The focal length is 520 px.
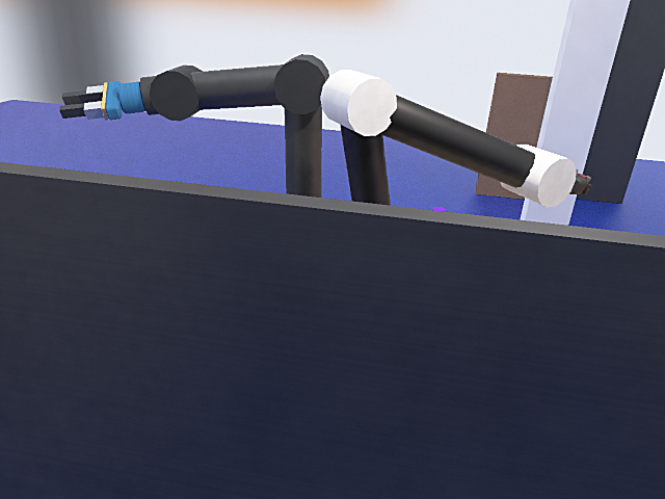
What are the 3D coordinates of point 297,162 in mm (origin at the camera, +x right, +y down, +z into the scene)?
(-64, -160, 956)

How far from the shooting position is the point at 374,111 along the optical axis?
763 mm

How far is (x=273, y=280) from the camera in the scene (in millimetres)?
358

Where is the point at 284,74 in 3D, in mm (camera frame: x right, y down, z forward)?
(-81, -295, 876)

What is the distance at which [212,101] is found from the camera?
0.960 metres

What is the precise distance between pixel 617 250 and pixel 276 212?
8.24 inches

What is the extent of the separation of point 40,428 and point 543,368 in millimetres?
426

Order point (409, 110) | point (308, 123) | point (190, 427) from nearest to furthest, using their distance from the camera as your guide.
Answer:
point (190, 427), point (409, 110), point (308, 123)

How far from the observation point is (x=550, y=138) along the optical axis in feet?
8.276

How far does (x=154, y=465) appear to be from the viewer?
0.458 meters

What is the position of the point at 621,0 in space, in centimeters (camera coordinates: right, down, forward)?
(124.6, -107.2, 223.9)

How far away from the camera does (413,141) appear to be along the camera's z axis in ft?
2.653

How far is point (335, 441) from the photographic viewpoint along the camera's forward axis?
1.349 ft

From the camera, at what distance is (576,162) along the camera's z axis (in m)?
2.549

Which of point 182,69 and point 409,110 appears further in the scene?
point 182,69

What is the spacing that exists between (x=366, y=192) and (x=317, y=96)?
7.64 inches

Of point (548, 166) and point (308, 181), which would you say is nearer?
point (548, 166)

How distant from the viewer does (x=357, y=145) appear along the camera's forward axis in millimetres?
799

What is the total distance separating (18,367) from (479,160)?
2.222ft

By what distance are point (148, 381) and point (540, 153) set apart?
2.324 ft

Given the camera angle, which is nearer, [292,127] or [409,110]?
[409,110]

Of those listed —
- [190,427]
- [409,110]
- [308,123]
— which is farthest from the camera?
[308,123]

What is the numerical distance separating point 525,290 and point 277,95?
0.667 meters
